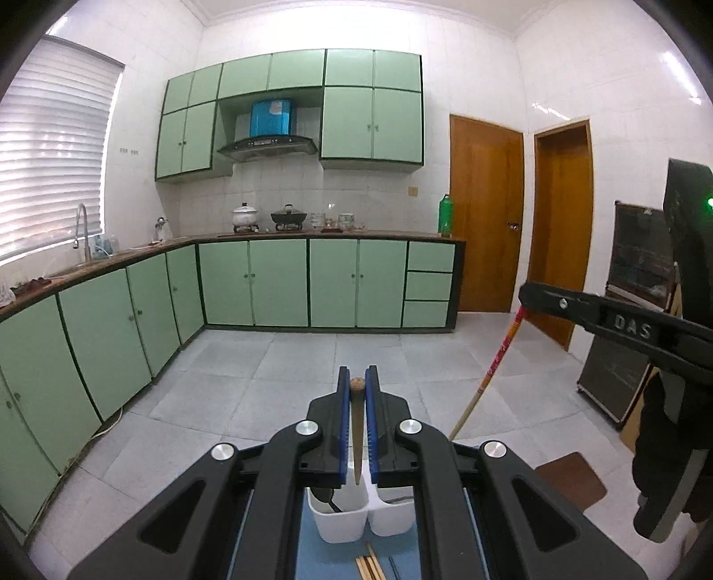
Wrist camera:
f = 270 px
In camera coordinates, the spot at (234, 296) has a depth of 208.2 cm.
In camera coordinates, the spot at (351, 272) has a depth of 204.9 cm.
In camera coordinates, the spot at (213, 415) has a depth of 118.8 cm.
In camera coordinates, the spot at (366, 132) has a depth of 179.3 cm.
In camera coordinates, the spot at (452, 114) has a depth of 209.6 cm.
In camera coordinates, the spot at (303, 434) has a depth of 7.5 cm.
